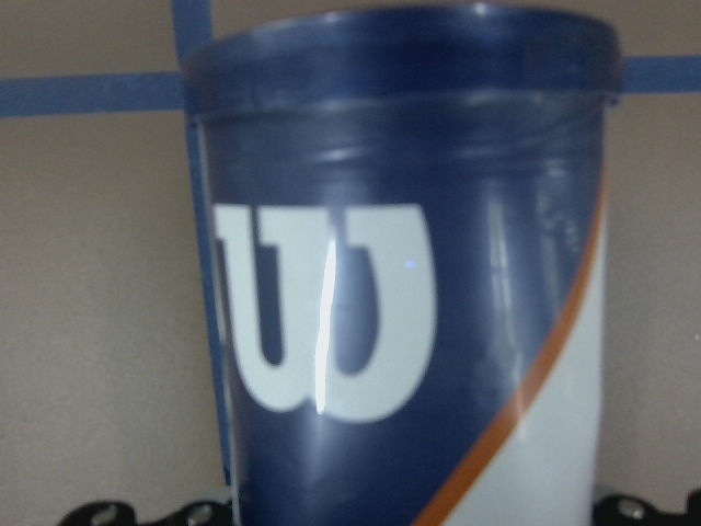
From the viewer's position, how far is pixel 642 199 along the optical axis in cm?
14.9

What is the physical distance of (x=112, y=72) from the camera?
0.448 ft

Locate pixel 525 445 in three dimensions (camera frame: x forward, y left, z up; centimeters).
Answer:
(13.4, -4.6, -4.8)

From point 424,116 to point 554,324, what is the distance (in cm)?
6.8

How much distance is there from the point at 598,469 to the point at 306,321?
0.379 ft

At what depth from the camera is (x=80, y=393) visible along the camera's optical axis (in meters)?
0.16

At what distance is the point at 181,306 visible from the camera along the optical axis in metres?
0.15

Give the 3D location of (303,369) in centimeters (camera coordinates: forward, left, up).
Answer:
(12.5, 1.2, -2.6)

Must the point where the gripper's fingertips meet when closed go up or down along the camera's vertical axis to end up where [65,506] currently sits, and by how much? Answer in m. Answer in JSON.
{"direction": "down", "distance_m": 0.020}

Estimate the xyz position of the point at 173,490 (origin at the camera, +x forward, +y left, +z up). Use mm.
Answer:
(163, 57, -73)

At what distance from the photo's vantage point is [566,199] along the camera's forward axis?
13.9 centimetres

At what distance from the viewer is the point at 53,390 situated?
6.11 inches

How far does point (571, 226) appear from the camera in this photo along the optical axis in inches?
5.58

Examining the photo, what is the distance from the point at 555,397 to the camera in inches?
5.52

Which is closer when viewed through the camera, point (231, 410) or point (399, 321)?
point (399, 321)

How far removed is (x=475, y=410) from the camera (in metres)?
0.13

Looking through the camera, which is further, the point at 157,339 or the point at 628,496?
the point at 157,339

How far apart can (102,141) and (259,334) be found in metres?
0.07

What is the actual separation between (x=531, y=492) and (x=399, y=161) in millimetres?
90

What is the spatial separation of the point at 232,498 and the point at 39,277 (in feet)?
0.29

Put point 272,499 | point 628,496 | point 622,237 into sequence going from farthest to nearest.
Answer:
1. point 622,237
2. point 272,499
3. point 628,496

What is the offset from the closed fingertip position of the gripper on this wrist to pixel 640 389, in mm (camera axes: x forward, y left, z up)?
(1, -80, 18)

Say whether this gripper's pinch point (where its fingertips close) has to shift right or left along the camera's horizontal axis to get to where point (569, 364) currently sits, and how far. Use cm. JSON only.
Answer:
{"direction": "right", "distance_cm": 4.9}

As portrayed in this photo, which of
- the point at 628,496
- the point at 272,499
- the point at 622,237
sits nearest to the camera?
the point at 628,496

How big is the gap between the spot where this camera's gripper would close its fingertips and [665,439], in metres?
0.09

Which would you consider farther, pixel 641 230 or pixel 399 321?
pixel 641 230

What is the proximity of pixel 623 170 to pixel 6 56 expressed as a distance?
174 millimetres
